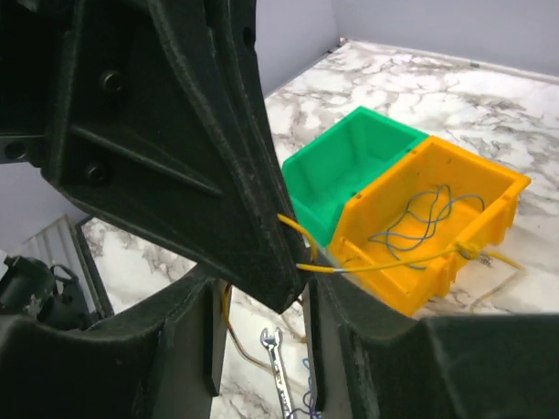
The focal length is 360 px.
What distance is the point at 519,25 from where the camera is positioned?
54.1 cm

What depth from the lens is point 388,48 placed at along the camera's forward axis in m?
0.750

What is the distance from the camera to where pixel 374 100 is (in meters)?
0.643

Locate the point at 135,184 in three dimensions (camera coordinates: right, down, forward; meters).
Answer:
(-0.046, -0.008, 0.114)

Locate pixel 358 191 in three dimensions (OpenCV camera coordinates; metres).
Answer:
(0.089, -0.021, 0.404)

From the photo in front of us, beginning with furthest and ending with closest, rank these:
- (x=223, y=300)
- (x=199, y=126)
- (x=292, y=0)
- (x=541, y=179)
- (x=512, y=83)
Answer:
(x=292, y=0) > (x=512, y=83) > (x=541, y=179) > (x=223, y=300) > (x=199, y=126)

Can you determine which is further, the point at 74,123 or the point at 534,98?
the point at 534,98

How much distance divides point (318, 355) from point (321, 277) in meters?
0.021

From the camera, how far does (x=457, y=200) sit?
43.9 centimetres

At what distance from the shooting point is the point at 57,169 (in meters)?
0.107

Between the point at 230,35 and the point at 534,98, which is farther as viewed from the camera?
the point at 534,98

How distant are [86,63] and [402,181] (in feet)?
1.243

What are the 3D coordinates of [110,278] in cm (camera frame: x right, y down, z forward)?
(-26.0, 10.7, 55.2)

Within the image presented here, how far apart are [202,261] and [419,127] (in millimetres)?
533

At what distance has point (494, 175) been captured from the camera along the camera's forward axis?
36.7 centimetres

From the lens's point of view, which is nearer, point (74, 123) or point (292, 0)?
point (74, 123)

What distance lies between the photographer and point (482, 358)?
0.031m

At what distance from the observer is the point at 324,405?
0.088 metres

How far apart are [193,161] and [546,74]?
660 mm

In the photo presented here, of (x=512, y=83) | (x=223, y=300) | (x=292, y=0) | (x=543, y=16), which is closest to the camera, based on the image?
(x=223, y=300)

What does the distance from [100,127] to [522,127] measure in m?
0.561

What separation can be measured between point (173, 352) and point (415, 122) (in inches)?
22.73

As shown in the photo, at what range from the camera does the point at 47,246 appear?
664mm
